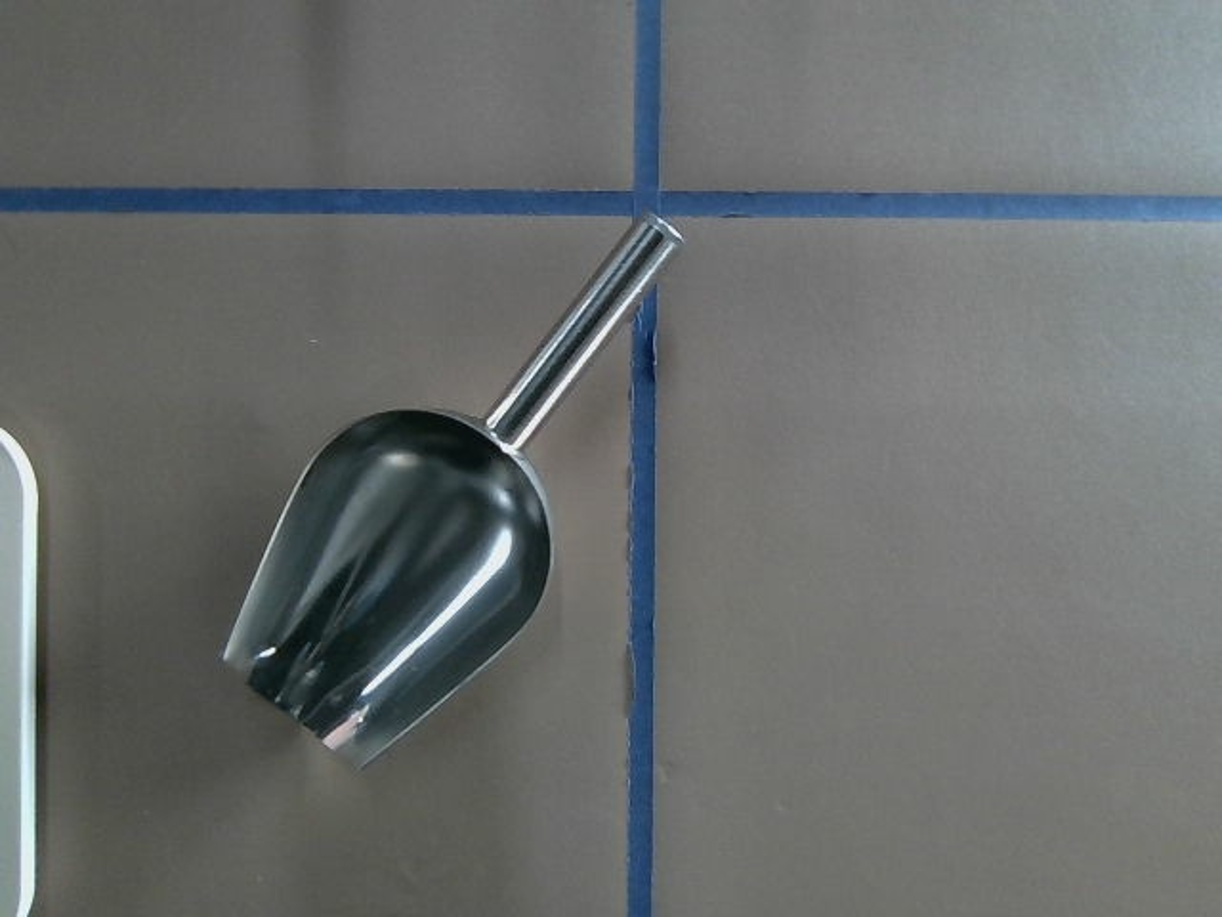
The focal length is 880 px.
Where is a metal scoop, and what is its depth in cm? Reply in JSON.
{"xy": [405, 564], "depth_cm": 32.9}
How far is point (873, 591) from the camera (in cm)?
36.0
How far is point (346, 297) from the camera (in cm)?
35.8
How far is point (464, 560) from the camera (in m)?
0.329
